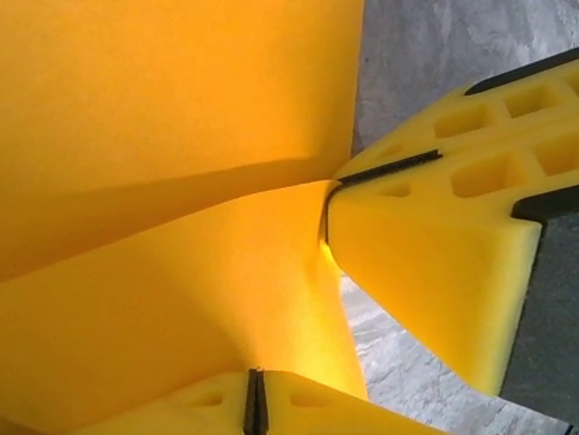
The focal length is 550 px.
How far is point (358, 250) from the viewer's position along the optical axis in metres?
0.103

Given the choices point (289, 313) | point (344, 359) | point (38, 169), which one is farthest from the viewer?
point (344, 359)

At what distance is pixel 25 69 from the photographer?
6.0 centimetres

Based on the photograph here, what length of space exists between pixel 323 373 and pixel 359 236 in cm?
3.6

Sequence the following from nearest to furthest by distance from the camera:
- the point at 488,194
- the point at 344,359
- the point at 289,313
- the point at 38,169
the point at 38,169
the point at 488,194
the point at 289,313
the point at 344,359

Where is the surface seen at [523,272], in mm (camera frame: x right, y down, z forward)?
(32, 8, 79)

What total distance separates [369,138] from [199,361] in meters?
0.060

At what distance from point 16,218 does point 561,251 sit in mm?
71

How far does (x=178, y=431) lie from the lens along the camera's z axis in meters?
0.070

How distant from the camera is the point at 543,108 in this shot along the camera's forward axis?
0.104m

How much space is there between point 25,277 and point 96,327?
0.043 ft

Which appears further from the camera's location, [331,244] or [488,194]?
[331,244]

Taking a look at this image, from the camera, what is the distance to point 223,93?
84 mm

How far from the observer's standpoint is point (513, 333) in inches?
3.38

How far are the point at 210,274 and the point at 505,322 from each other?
4.5 cm

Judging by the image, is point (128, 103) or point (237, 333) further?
point (237, 333)

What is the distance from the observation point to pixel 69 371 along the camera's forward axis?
2.87 inches

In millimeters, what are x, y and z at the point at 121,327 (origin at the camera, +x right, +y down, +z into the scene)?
(-24, 16, 78)

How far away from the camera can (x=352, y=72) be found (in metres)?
0.109

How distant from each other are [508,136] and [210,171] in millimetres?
50

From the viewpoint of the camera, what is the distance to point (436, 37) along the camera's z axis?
13.6 centimetres

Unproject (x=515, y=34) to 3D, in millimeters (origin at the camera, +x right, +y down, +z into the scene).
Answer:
(71, -57, 175)

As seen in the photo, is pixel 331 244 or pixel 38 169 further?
pixel 331 244
